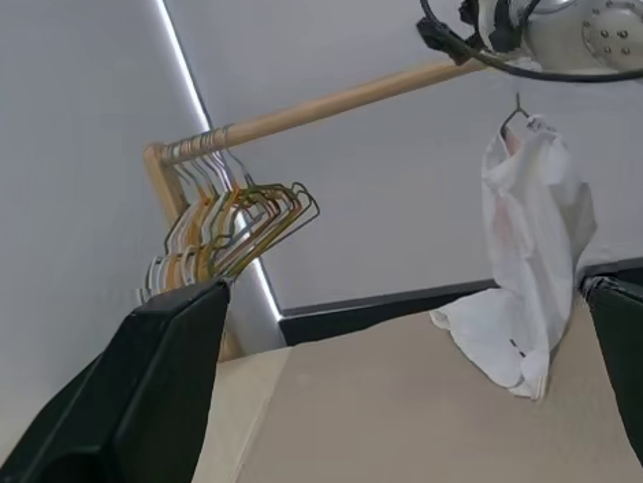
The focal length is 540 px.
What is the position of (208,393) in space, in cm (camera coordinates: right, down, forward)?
(-1.9, 2.5, 9.0)

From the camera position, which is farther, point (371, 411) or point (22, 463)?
point (371, 411)

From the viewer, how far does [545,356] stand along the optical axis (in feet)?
1.68

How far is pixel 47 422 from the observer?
0.06 metres

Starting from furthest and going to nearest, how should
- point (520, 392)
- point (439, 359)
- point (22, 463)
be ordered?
point (439, 359) > point (520, 392) > point (22, 463)

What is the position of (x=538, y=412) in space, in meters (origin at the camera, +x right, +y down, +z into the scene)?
(0.185, 0.146, 0.440)

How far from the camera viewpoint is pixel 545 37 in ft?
1.18

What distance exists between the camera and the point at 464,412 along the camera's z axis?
1.563 ft

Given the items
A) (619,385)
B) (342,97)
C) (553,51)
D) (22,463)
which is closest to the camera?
(22,463)

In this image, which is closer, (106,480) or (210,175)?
(106,480)

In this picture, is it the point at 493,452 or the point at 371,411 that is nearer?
the point at 493,452

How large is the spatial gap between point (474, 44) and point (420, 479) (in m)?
0.34

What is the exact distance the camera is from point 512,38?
37.8cm

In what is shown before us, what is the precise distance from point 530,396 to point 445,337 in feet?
0.55

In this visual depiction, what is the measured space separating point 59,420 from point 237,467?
1.640 feet

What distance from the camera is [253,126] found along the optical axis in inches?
30.06

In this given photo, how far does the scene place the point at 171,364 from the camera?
73 mm

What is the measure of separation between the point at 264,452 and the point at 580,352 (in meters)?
0.33

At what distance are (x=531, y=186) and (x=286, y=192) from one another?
41.8 centimetres

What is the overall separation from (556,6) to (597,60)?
0.147ft

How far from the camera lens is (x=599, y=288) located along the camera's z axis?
0.10m

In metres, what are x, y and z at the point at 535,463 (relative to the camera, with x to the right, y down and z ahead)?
(0.160, 0.167, 0.384)

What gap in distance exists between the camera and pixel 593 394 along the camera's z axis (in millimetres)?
436
